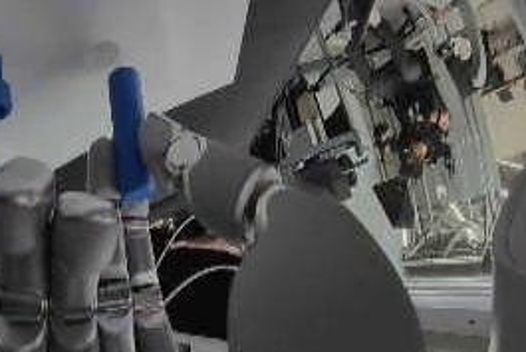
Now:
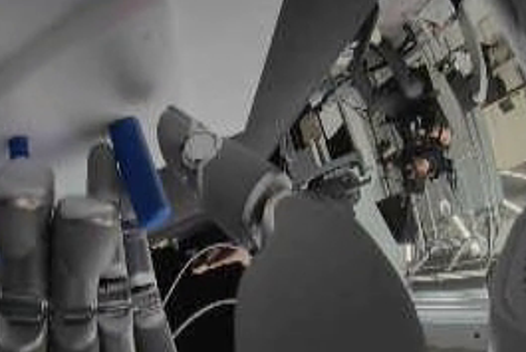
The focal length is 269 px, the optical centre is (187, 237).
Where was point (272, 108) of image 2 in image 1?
[263, 58]
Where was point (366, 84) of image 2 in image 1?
[364, 66]
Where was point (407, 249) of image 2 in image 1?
[404, 233]
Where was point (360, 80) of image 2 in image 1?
[358, 62]
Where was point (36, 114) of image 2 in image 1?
[10, 31]
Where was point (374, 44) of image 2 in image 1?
[372, 26]
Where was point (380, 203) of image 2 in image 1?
[376, 187]
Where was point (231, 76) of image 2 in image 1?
[215, 8]
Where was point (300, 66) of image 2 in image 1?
[289, 8]
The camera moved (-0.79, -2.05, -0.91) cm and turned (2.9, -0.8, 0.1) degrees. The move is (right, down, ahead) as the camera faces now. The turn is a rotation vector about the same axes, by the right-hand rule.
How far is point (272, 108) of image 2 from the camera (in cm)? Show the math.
In image 1: (263, 58)
Lens distortion: too large to triangulate
Depth ≈ 21.6 cm
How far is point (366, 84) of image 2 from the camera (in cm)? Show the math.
In image 1: (364, 66)
Lens distortion: too large to triangulate
Depth ≈ 189.7 cm
